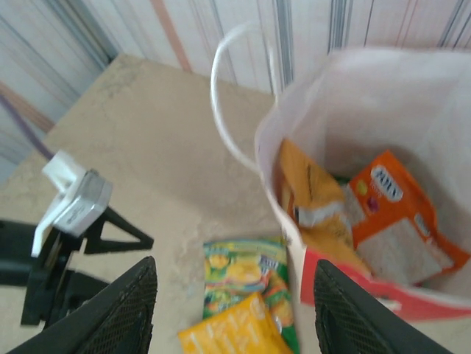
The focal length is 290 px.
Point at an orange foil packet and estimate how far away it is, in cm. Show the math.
Location: (401, 221)
Endpoints: (357, 175), (430, 276)
Size in pixels = √((430 − 357)² + (276 − 175)²) = 125 px
True size ≈ 12.6 cm
Depth = focal length × true size ÷ size in pixels = 290 × 12.6 ÷ 125 = 29.2 cm
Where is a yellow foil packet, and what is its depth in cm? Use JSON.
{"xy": [313, 199], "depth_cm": 28.7}
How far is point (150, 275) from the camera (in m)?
0.088
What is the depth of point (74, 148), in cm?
66.4
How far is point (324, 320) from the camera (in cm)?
8.4
